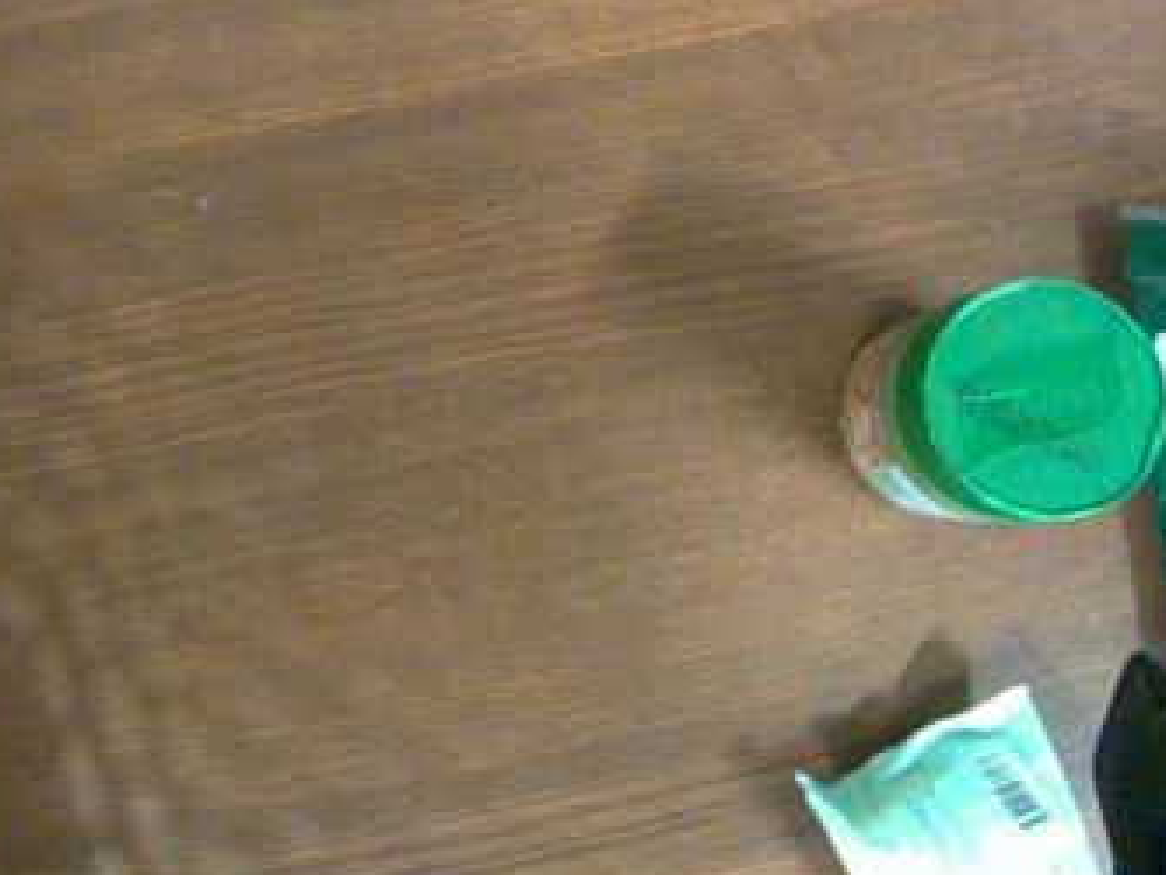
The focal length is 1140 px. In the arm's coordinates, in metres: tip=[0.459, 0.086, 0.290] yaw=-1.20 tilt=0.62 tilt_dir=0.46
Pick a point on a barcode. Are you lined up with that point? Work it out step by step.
Barcode: pixel (999, 771)
Going straight down, the gripper lands at: (513, 589)
Offset right in the picture ≈ 0.149 m
Offset up in the picture ≈ -0.053 m
Picture right, in the arm's axes = (cos(yaw), sin(yaw)) = (cos(-1.20), sin(-1.20)) = (0.362, -0.932)
Picture up, in the arm's axes = (-sin(yaw), cos(yaw)) = (0.932, 0.362)
Move = offset right × picture right + offset up × picture up = 0.149 × (0.362, -0.932) + (-0.053) × (0.932, 0.362) = (0.005, -0.158) m
Goal = tip + move = (0.459, 0.086) + (0.005, -0.158) = (0.464, -0.072) m
Distance to move = √(0.005² + (-0.158)²) = 0.158 m
Lined up (within 0.02 m)? 0.158 ≥ 0.02, so no
